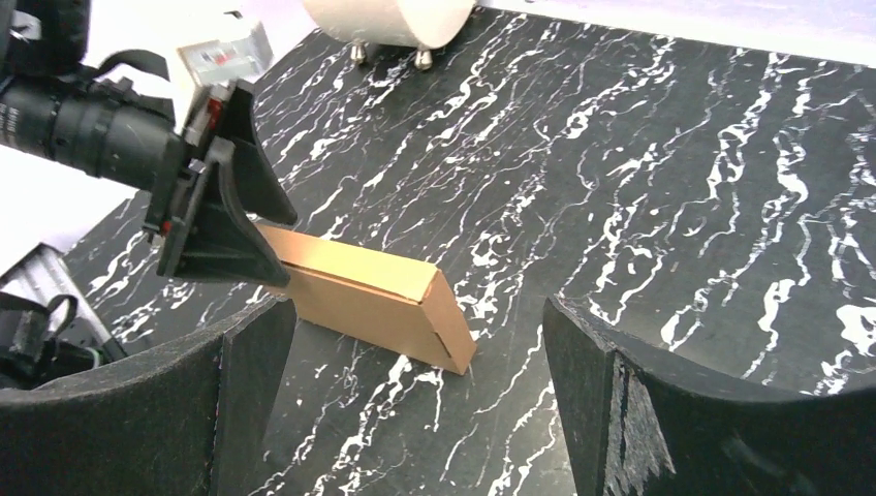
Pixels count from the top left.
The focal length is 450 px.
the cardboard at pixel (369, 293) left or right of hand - Left.
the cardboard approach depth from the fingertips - 10.2 cm.
